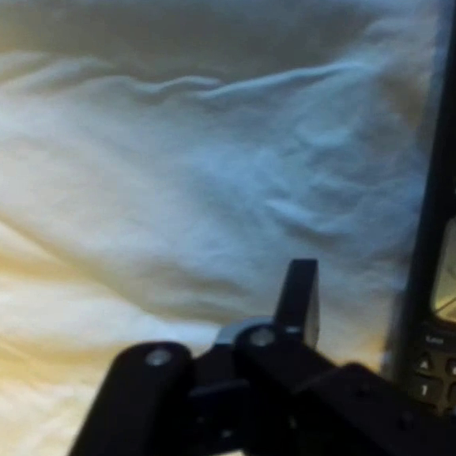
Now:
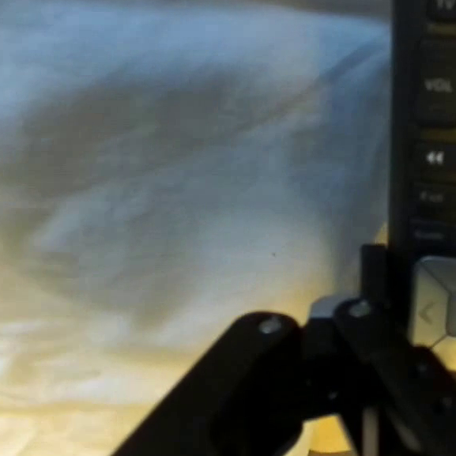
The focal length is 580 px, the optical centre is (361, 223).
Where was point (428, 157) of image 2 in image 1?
moved
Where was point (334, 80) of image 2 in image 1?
out of view
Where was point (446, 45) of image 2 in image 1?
moved
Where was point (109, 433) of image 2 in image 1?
out of view
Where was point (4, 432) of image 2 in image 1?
out of view
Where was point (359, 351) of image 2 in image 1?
on the gripper
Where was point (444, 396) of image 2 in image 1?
on the gripper
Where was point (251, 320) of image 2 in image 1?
on the gripper
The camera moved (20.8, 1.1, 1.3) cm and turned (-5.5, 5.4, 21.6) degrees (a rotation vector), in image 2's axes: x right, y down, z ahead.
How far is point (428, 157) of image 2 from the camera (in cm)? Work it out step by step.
In image 1: it moved, so can't triangulate
Depth ≈ 14.2 cm
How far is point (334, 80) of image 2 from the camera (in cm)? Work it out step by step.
In image 1: out of view, so can't triangulate
Depth ≈ 19.7 cm
